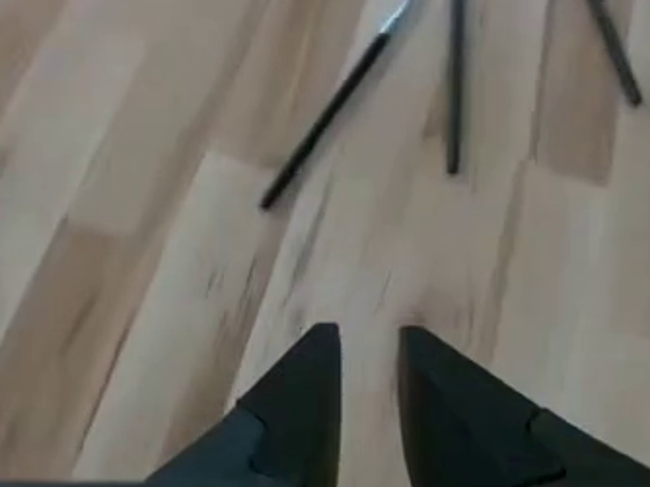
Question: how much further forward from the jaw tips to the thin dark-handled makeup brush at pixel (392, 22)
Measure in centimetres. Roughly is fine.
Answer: Along the tool axis, the thin dark-handled makeup brush at pixel (392, 22) sits beyond the tool tip by 23 cm.

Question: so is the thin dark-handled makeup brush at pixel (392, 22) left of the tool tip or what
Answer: Nope

